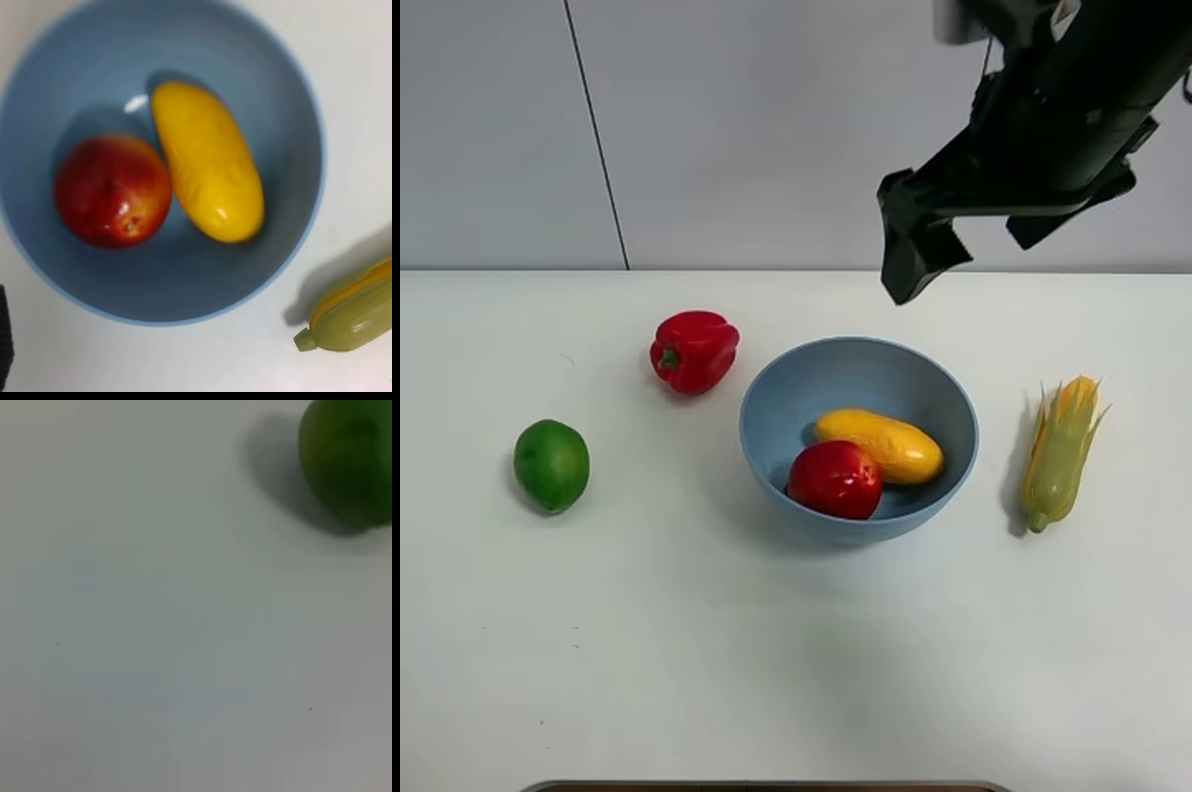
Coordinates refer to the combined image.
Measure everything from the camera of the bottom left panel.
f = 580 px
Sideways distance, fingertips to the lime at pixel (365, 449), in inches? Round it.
Just about 4 in to the right.
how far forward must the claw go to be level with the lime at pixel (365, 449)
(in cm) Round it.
About 22 cm along the axis.
